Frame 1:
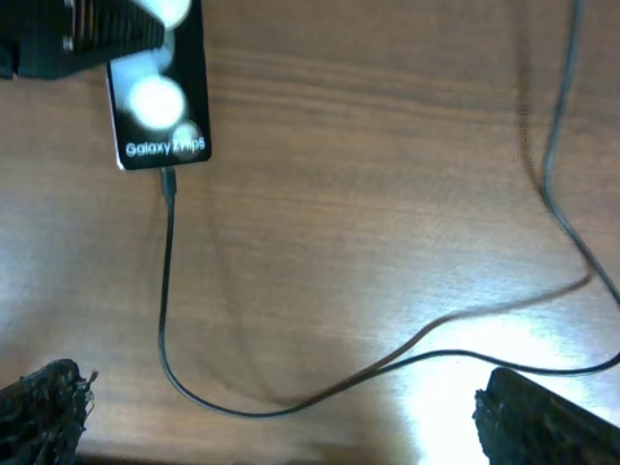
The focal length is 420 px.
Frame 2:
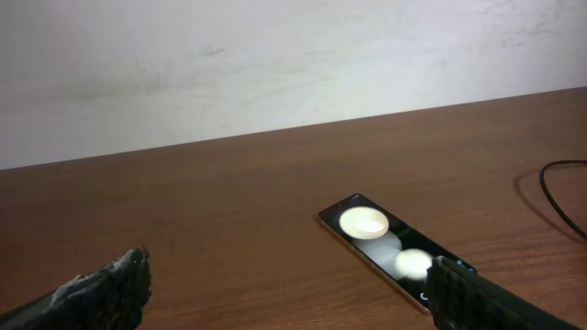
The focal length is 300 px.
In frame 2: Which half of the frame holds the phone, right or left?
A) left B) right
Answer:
B) right
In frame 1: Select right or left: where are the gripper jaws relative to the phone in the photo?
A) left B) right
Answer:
B) right
